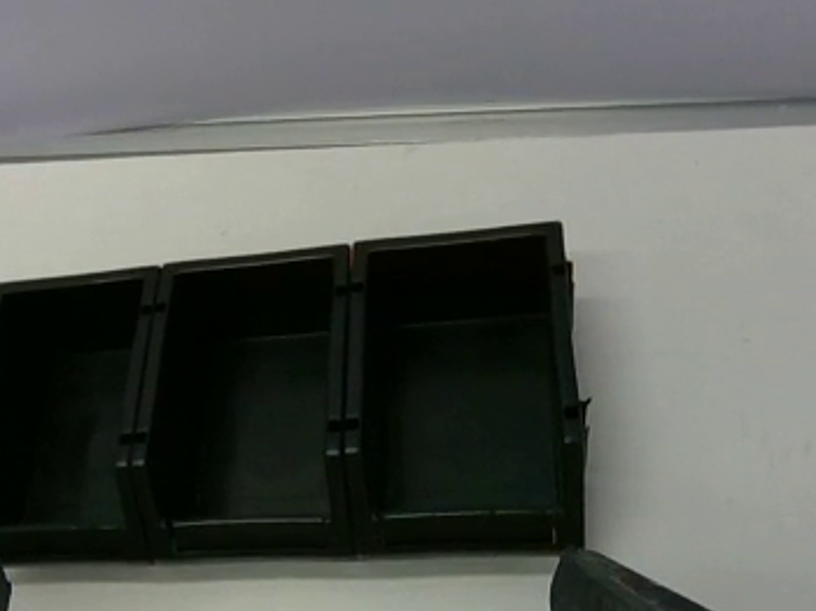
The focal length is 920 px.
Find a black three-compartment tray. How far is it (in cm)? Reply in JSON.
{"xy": [369, 397], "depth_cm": 51.3}
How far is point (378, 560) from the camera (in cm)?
53.1
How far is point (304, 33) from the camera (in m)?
0.661
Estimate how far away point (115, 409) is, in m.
0.629
